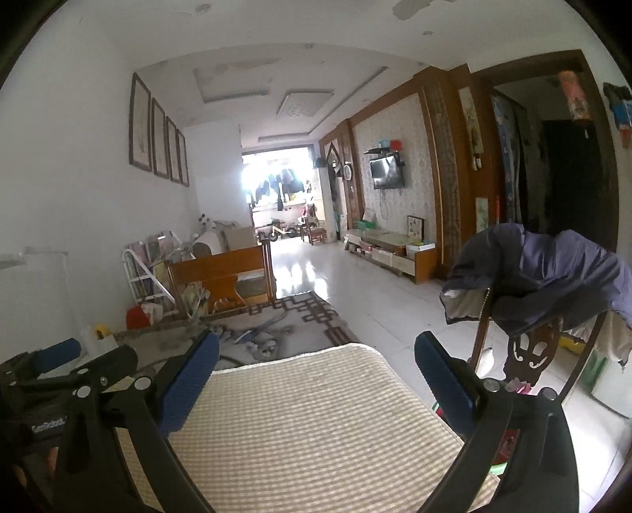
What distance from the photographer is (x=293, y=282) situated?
320.2cm

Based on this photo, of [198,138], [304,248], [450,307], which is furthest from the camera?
[304,248]

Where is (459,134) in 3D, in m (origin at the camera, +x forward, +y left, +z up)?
(1.787, -1.379, 1.261)

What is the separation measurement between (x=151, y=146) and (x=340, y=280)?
2.557 metres

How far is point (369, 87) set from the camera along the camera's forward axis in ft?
8.069

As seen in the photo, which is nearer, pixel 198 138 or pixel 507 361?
pixel 507 361

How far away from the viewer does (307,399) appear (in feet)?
1.286

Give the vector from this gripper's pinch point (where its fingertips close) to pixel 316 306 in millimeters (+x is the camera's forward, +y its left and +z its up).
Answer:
(634, 1, -92)

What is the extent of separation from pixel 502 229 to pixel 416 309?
168.5cm

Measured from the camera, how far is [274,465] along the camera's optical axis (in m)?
0.258

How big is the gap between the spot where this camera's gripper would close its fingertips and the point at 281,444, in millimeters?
297

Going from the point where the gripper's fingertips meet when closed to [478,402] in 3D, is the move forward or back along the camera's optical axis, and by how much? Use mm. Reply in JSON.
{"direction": "back", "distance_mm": 71}

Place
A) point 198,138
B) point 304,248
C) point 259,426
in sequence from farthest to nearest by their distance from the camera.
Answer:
point 304,248 → point 198,138 → point 259,426

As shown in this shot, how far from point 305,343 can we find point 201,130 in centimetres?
352.4

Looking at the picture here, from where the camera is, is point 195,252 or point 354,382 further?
point 195,252

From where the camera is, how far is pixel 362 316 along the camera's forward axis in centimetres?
211.3

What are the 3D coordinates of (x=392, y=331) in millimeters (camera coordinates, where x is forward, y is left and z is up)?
(1801, -600, -515)

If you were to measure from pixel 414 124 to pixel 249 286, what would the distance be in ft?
8.536

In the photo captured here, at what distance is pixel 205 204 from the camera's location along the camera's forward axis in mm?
3358

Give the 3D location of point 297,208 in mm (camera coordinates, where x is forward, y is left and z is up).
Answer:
(5559, 440, 1327)

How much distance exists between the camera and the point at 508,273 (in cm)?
47.4

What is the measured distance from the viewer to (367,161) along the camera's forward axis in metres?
3.639

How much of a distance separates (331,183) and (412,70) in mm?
3270

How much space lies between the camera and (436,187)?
2306 mm

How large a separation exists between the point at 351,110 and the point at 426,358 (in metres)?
4.192

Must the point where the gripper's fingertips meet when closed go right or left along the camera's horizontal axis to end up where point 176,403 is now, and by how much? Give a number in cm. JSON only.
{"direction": "left", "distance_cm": 5.1}

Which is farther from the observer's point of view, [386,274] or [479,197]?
[386,274]
